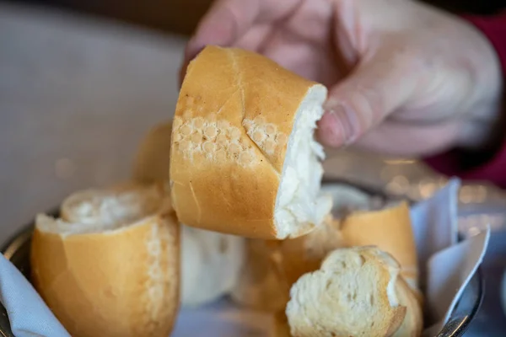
What's the range from the camera to the crusty baguette chunk seen at (246,147), in millimeters? Answer in a sentence.

The crusty baguette chunk seen at (246,147) sits 334 mm from the camera.

Checking: how far is pixel (42,284) from my camera right now, in millimeters? Tell me briefly.

The camera depth at pixel (42,284) is 366 mm.

Camera-to-pixel (256,79) range, in millimeters? Tell me briefly.

The camera depth at pixel (256,79) is 345 mm.

Checking: how far is the crusty baguette chunk seen at (246,147) from pixel (140,202), in millimeters? Answer in a sentence.

The 3D distance between the crusty baguette chunk seen at (246,147) and pixel (140,202) comes to 81 mm.

If I'm looking through this camera, how far away is pixel (140,202), in millimeters? Answer in a sentence.

From the viewpoint of this photo, pixel (140,202) is 394 mm away.

